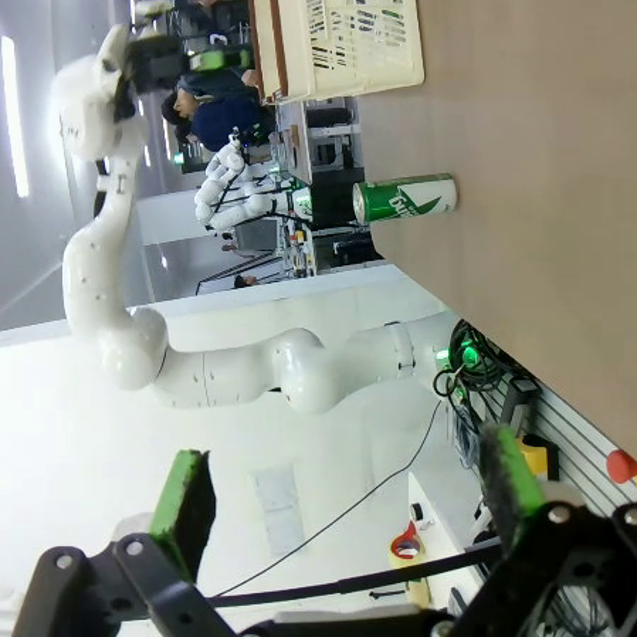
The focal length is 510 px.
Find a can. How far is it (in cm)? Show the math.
Location: (419, 196)
Opposite edges: (353, 204), (456, 191)
Size in pixels = sqrt((456 - 353)^2 + (204 - 191)^2) = 104 px
Actual size: about 13.7 cm
Distance = focal length * actual size / size in pixels = 510 * 13.7 / 104 = 67.2 cm
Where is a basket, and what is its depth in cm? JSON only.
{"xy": [341, 13], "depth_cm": 61.5}
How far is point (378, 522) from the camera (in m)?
2.344
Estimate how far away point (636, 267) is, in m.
0.359
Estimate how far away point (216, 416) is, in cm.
202.3
